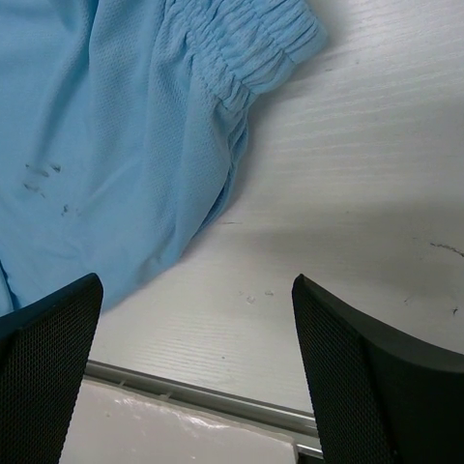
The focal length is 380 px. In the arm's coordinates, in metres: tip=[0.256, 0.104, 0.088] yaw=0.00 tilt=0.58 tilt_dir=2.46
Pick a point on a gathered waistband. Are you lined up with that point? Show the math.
Gathered waistband: pixel (250, 48)
Going straight down, the gripper lands at: (266, 202)
Error right in the image ≈ 0.000 m
Error up in the image ≈ 0.079 m
Image right, in the arm's axes = (cos(yaw), sin(yaw)) = (cos(0.00), sin(0.00)) = (1.000, 0.000)
Image up, in the arm's axes = (-sin(yaw), cos(yaw)) = (0.000, 1.000)
Move = error right × image right + error up × image up = 0.000 × (1.000, 0.000) + 0.079 × (0.000, 1.000) = (0.000, 0.079) m
Target = tip + move = (0.256, 0.104) + (0.000, 0.079) = (0.256, 0.183) m
Distance to move = √(0.000² + 0.079²) = 0.079 m
Lined up (within 0.02 m)? 0.079 ≥ 0.02, so no
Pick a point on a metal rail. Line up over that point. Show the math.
Metal rail: pixel (192, 389)
Going straight down, the gripper lands at: (266, 202)
Error right in the image ≈ -0.055 m
Error up in the image ≈ -0.197 m
Image right, in the arm's axes = (cos(yaw), sin(yaw)) = (cos(0.00), sin(0.00)) = (1.000, 0.000)
Image up, in the arm's axes = (-sin(yaw), cos(yaw)) = (0.000, 1.000)
Move = error right × image right + error up × image up = -0.055 × (1.000, 0.000) + (-0.197) × (0.000, 1.000) = (-0.055, -0.197) m
Target = tip + move = (0.256, 0.104) + (-0.055, -0.197) = (0.201, -0.093) m
Distance to move = √((-0.055)² + (-0.197)²) = 0.205 m
Lined up before moving (within 0.02 m)? 0.205 ≥ 0.02, so no
